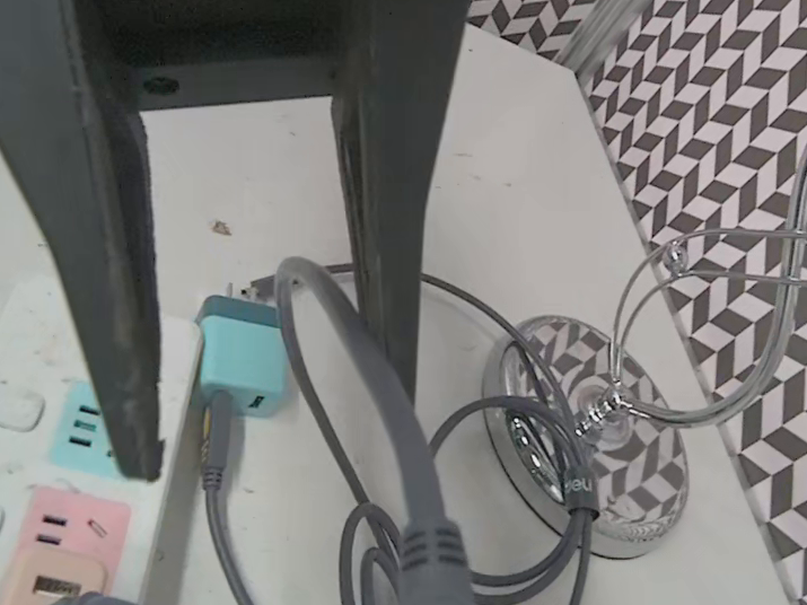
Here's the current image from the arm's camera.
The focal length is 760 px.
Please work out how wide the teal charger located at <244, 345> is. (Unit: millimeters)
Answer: 41
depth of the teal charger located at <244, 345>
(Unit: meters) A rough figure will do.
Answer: 0.37
